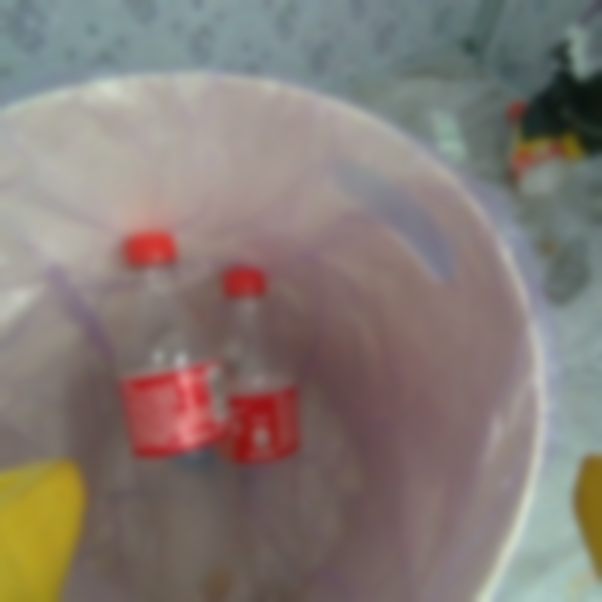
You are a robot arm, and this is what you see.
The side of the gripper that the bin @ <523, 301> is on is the right.
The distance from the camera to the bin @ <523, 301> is 18.6 centimeters.
